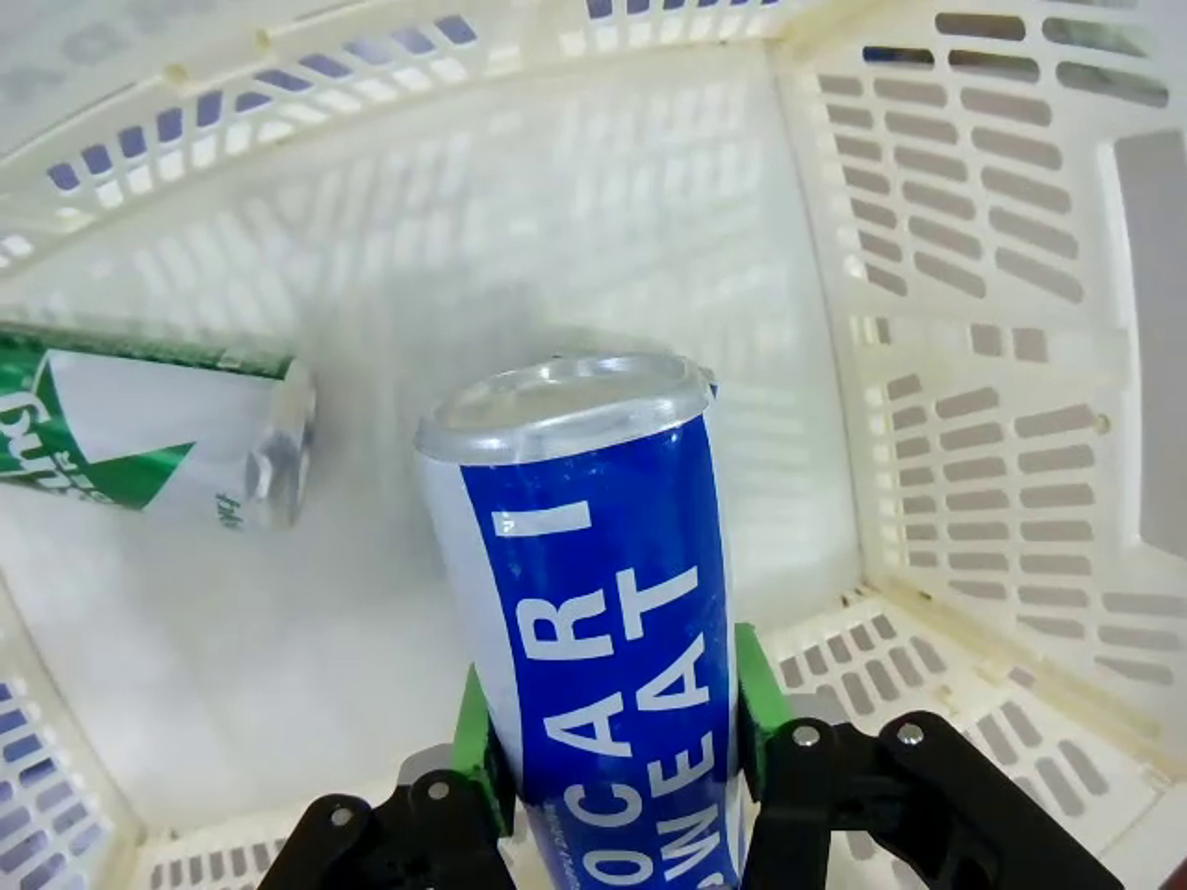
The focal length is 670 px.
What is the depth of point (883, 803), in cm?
9.2
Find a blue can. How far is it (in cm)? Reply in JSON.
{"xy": [594, 592], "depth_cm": 10.0}
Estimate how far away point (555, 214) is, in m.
0.216
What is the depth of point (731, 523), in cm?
26.1
